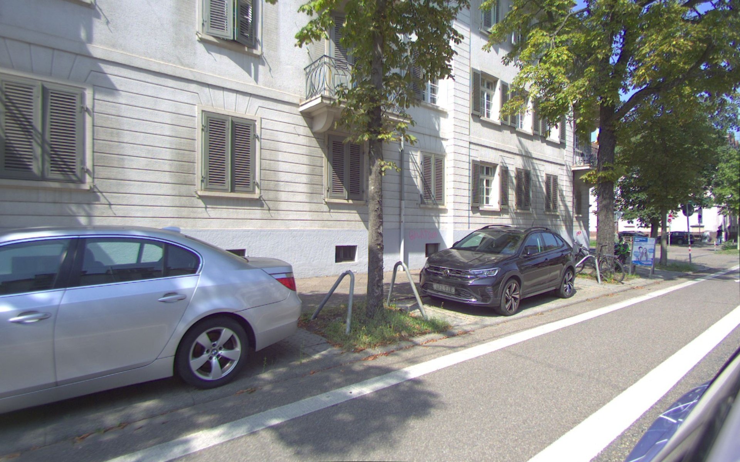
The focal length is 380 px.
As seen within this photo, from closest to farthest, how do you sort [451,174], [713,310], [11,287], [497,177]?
[11,287]
[713,310]
[451,174]
[497,177]

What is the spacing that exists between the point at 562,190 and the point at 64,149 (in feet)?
62.2

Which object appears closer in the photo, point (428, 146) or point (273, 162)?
point (273, 162)

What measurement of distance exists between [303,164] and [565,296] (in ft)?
22.6

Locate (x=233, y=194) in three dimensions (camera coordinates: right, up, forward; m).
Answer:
(-3.02, 0.72, 8.79)

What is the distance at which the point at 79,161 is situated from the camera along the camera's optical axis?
7.04m

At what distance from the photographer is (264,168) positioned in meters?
9.30

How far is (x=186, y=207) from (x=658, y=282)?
42.1 feet

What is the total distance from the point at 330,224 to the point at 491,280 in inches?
205

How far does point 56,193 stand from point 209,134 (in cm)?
297

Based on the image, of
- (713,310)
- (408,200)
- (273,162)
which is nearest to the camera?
(713,310)

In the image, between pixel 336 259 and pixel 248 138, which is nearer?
pixel 248 138

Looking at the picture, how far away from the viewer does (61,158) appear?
22.6 feet

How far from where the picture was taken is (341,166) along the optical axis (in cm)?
1073

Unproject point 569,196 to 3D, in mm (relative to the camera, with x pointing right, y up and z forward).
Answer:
(10081, 1431, 18897)

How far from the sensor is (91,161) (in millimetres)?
7154

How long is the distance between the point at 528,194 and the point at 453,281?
1178cm

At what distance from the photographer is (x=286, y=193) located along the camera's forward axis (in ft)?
31.9

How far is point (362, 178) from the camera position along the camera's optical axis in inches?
440

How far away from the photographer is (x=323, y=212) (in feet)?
34.0

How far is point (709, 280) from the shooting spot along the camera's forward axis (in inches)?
449

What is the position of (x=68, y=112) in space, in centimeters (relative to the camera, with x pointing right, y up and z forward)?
(-540, 201, 697)

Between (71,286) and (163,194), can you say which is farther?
(163,194)
